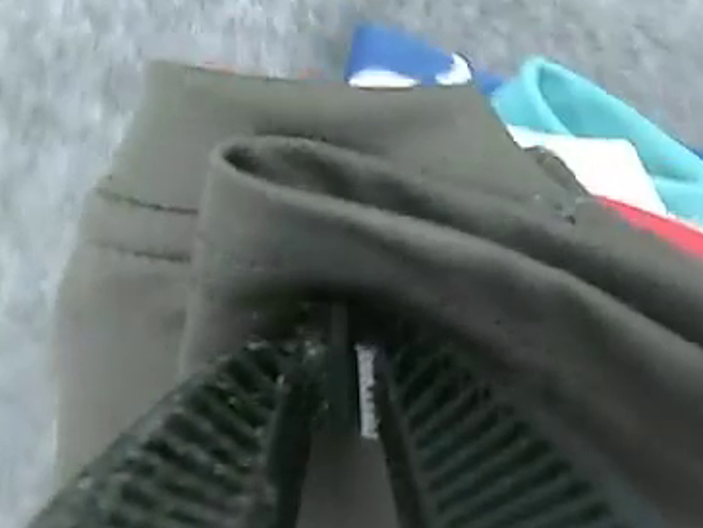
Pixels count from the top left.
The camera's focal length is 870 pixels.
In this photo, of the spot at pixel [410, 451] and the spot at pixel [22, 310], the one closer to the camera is the spot at pixel [410, 451].
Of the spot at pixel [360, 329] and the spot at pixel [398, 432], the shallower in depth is the spot at pixel [398, 432].
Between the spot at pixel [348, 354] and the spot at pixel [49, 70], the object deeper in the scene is the spot at pixel [49, 70].
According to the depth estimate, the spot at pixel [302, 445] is 11.6 centimeters from the camera.
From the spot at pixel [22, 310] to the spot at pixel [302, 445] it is 8.8 centimeters.
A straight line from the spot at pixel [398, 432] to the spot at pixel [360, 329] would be 2.4 centimeters long.
